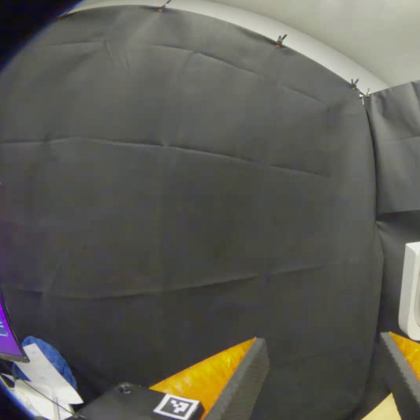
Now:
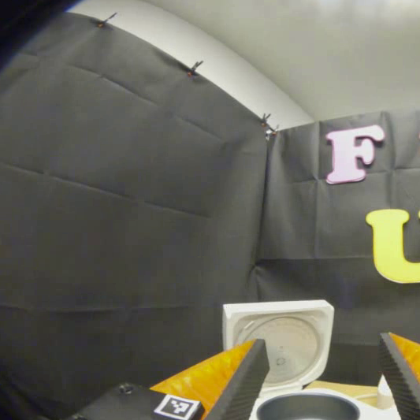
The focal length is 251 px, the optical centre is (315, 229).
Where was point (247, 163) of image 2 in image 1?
[353, 124]
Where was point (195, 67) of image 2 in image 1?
[280, 40]
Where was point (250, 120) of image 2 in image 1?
[343, 86]
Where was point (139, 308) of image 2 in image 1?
[277, 271]
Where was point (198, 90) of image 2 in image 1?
[290, 60]
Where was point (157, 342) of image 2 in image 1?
[295, 305]
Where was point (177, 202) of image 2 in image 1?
[302, 164]
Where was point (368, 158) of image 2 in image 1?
out of view
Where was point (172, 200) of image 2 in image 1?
[297, 162]
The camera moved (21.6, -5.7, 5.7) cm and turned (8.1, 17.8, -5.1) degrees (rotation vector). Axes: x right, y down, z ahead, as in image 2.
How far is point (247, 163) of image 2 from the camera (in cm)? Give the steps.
Same point in image 1: (353, 124)
Lens distortion: too large to triangulate
Estimated depth ≈ 130.6 cm
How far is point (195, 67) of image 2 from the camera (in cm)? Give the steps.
Same point in image 1: (280, 40)
Lens distortion: too large to triangulate
Estimated depth ≈ 90.7 cm
